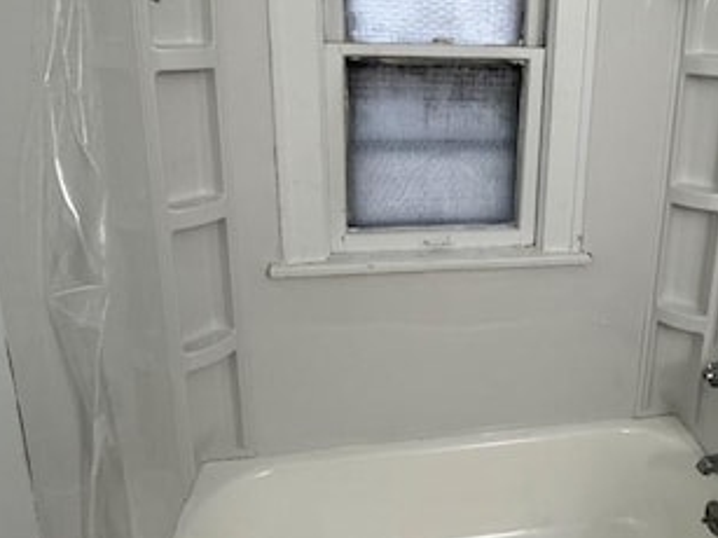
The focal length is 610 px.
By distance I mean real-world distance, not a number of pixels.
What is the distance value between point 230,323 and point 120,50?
701 mm

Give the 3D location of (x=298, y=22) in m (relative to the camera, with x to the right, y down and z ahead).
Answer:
(-0.12, -0.54, 1.29)

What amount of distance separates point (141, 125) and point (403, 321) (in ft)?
2.46

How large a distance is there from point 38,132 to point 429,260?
0.91 metres

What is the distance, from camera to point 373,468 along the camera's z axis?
1704mm

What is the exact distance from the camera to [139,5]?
1.17m

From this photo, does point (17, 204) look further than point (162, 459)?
No

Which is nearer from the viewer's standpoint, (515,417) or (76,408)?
(76,408)

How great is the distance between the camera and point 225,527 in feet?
5.38

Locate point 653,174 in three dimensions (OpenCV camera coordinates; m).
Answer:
(0.74, -0.23, 1.39)

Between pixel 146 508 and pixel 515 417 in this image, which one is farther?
pixel 515 417

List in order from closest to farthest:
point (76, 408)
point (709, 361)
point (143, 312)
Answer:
point (76, 408)
point (143, 312)
point (709, 361)

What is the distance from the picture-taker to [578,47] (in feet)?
4.18

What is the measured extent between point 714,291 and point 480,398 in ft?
2.20

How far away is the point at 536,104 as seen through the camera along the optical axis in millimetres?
1366

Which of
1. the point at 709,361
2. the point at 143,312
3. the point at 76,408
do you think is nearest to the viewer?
the point at 76,408

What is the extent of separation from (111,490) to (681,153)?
1333 mm

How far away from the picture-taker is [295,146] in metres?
1.40

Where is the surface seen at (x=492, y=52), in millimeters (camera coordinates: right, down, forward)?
(313, -506, 1328)

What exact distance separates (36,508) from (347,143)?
904mm

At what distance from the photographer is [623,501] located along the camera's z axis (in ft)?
5.57

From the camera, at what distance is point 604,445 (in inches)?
66.0

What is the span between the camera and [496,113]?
143cm
